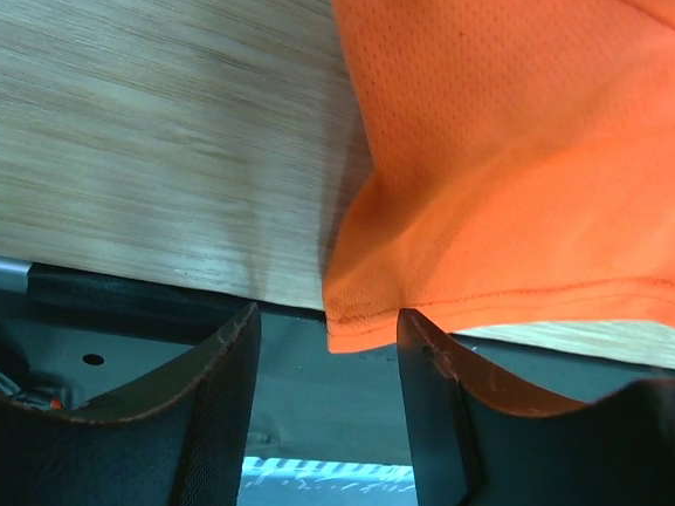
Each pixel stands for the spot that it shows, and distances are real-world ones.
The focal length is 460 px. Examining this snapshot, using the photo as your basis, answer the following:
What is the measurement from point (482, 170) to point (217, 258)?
7.8cm

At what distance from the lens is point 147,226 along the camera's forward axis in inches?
4.87

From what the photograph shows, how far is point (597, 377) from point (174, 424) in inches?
8.23

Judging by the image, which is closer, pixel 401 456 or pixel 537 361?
pixel 537 361

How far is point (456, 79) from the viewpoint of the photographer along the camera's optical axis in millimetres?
104

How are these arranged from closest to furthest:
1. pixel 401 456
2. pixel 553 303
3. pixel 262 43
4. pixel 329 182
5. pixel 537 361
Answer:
pixel 262 43 → pixel 329 182 → pixel 553 303 → pixel 537 361 → pixel 401 456

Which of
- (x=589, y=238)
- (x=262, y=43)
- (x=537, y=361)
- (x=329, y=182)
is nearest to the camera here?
(x=262, y=43)

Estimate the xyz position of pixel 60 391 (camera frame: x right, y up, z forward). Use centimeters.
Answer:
(-9.8, -4.9, 16.0)

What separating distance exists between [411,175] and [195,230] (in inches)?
2.36

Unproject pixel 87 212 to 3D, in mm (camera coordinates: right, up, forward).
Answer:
(-64, 10, 118)

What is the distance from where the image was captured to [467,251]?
0.472 ft

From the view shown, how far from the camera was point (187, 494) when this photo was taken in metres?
0.072

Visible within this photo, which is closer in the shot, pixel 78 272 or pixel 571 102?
pixel 571 102

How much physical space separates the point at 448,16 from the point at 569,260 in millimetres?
94

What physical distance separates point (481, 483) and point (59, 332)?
131 millimetres

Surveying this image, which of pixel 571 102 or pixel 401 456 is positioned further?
pixel 401 456

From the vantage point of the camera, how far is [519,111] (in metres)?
0.111

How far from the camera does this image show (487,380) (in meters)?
0.086

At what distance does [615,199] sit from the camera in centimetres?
13.6

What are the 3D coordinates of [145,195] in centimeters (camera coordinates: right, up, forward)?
(-4.9, 1.5, 11.7)

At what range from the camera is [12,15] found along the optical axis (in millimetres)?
87

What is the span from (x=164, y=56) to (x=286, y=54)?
0.082 ft

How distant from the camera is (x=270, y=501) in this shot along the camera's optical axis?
267 millimetres
